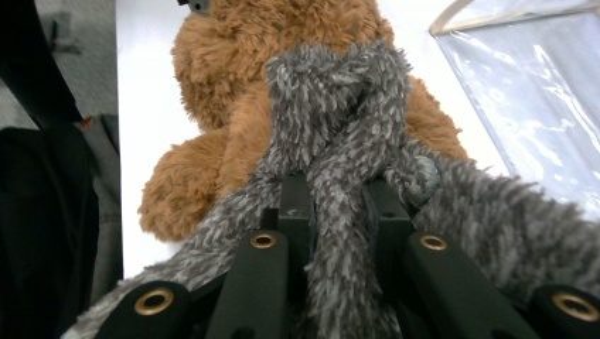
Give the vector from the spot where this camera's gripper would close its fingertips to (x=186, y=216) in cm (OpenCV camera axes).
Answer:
(-7.0, 1.7, 5.4)

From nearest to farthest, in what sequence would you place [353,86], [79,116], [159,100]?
[353,86], [159,100], [79,116]

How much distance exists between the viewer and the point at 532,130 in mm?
267

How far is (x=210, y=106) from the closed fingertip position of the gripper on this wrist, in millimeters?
96

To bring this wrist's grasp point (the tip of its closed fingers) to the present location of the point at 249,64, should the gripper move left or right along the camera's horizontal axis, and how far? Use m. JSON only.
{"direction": "left", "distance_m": 0.036}

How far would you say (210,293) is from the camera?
0.220 feet

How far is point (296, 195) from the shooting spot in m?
0.086

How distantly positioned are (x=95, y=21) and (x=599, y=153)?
5.090 feet

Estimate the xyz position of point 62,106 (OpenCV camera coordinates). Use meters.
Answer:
(-0.360, -0.098, 0.464)

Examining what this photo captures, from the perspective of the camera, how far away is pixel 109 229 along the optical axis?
28.2 cm

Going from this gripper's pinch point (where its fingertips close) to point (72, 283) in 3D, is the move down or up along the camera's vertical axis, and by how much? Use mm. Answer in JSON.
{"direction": "down", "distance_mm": 85}

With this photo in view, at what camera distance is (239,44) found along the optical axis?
0.164 m

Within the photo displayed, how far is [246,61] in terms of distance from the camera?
165 mm

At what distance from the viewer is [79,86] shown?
3.554ft

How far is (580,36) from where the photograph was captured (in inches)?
12.72

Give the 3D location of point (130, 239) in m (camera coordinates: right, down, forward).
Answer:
(-0.116, 0.048, 0.211)

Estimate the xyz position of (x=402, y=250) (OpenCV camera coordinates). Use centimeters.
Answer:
(2.5, 1.9, 7.3)

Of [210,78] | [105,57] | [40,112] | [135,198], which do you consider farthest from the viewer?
[105,57]

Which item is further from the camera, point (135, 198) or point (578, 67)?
point (578, 67)

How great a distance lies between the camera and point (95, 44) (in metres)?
1.171

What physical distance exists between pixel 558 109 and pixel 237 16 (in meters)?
0.295

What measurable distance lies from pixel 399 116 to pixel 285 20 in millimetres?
98

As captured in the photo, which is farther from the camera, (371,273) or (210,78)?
(210,78)

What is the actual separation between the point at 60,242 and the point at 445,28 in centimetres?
41.0

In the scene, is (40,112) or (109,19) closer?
(40,112)

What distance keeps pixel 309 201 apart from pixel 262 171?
0.107ft

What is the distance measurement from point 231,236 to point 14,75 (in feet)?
1.599
